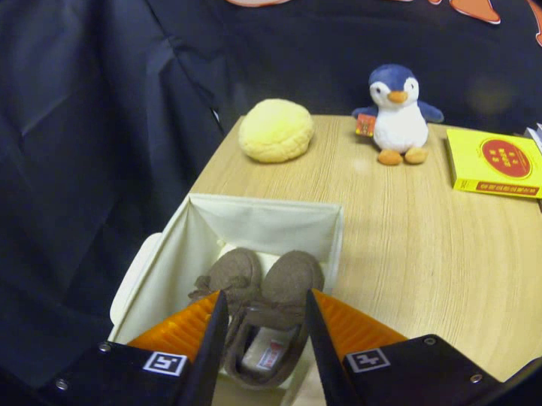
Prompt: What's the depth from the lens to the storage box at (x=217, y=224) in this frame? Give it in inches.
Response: 12.7 inches.

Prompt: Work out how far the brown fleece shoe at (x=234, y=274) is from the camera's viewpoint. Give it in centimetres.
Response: 30.6 centimetres.

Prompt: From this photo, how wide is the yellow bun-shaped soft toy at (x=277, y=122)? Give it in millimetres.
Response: 156 millimetres.

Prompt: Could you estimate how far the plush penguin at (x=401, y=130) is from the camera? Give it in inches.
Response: 16.7 inches.

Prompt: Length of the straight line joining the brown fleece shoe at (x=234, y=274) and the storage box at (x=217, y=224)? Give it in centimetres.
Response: 8.0 centimetres.

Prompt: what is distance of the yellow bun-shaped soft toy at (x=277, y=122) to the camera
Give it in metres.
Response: 0.479 metres.

